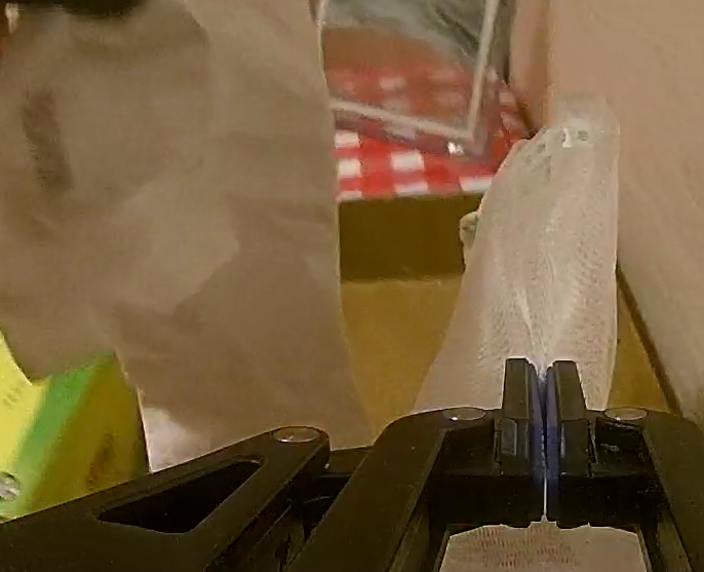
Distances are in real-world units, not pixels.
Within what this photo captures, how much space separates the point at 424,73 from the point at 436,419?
573 mm

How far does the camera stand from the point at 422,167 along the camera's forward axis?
2.111 ft

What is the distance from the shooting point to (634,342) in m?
0.358

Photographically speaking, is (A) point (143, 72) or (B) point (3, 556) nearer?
(B) point (3, 556)

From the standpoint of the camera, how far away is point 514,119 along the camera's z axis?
70.1 cm

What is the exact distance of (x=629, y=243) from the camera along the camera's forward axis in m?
0.409

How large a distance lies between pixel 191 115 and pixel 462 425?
0.313 feet

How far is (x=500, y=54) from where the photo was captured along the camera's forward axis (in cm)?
59.1

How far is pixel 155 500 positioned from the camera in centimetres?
8.9

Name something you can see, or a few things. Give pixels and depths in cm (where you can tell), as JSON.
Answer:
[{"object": "shallow cardboard box", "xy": [401, 240], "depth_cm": 50.2}, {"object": "green box", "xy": [16, 435], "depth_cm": 32.5}, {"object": "white mesh bag", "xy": [555, 245]}]

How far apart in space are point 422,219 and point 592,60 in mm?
152

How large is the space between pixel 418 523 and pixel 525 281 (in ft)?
0.334

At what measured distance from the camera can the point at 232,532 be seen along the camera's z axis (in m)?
0.078

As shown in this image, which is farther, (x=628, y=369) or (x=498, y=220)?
(x=628, y=369)

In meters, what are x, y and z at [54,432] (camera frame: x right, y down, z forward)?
(-0.138, 0.068, 0.328)

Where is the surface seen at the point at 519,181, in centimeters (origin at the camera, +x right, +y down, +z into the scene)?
(4.4, -2.8, 19.8)

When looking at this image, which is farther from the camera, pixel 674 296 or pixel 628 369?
pixel 628 369

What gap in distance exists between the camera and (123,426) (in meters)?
0.385
